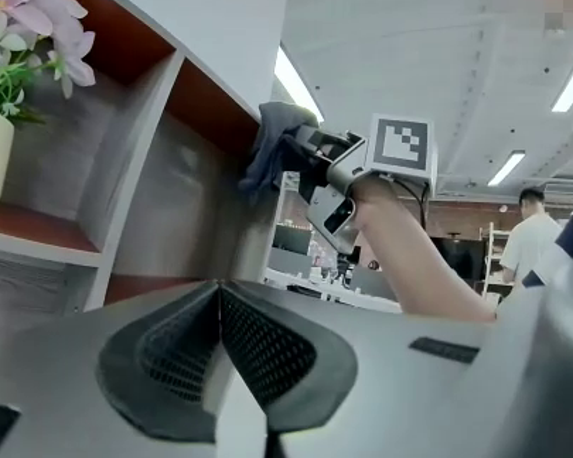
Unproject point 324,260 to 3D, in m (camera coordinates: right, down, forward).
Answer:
(0.435, 0.363, 2.563)

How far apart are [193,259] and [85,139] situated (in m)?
0.278

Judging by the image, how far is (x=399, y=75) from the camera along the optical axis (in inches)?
73.04

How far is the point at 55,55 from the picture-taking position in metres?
0.062

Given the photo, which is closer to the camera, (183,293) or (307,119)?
(183,293)

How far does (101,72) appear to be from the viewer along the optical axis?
15.2cm

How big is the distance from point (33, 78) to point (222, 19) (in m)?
0.447

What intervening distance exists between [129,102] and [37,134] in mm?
120

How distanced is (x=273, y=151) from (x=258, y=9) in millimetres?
543

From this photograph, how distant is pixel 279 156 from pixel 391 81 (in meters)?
2.470

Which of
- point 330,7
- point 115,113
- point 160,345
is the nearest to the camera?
point 160,345

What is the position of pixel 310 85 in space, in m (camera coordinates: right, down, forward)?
(0.370, -1.620, 2.181)

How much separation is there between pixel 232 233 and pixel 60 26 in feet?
1.244

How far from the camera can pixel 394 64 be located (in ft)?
5.641

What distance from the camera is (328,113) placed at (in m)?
2.710

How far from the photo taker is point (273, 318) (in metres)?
0.083

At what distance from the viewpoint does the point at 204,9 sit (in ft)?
0.892

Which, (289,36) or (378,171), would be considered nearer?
(378,171)

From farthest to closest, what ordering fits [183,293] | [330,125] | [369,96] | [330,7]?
[330,125] → [369,96] → [330,7] → [183,293]

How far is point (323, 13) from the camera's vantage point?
1.250 meters

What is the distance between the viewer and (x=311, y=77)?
80.50 inches

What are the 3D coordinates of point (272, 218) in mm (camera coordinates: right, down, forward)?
(-23, -17, 364)
